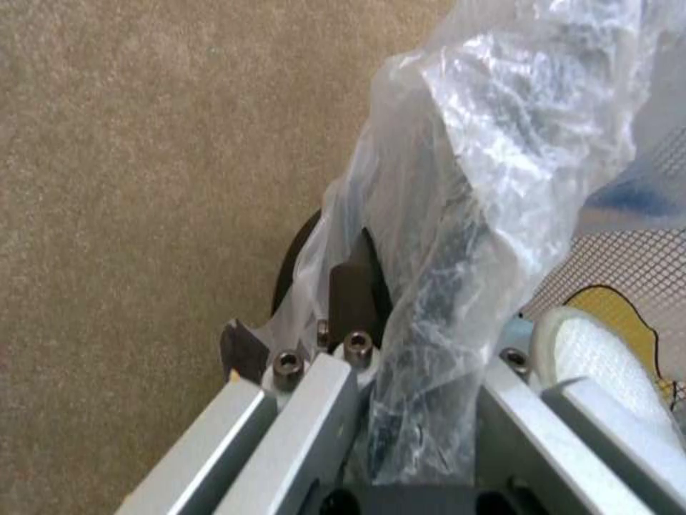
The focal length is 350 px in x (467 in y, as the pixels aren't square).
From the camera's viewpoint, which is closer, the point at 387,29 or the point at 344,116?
the point at 344,116

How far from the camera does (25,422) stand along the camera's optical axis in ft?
0.93

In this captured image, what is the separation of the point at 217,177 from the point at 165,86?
0.304 feet

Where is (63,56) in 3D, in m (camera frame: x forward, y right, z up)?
(0.348, -0.276, 0.150)

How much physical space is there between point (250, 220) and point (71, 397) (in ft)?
0.66

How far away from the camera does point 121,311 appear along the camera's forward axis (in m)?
0.33

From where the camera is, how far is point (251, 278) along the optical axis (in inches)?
15.05

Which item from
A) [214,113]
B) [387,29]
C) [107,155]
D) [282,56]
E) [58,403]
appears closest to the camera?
[58,403]

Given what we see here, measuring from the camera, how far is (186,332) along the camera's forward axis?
0.34 m

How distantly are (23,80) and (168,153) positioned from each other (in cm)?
13.0

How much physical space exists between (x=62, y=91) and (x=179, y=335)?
212mm

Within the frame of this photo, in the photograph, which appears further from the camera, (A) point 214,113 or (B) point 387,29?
(B) point 387,29

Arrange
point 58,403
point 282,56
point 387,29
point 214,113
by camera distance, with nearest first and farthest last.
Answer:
1. point 58,403
2. point 214,113
3. point 282,56
4. point 387,29

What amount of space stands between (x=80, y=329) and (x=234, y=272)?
5.52 inches

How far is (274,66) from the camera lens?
0.44 metres

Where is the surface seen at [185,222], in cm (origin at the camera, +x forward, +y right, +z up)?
(36.4, -16.1, 2.8)

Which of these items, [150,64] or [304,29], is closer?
[150,64]

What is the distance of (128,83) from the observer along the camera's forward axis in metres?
0.37

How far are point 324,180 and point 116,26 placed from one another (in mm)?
257

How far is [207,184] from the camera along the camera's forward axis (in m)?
0.38

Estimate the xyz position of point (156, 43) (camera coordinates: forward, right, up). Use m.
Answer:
(0.388, -0.204, 0.179)

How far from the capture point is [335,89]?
475 mm

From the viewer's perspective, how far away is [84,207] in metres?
0.33
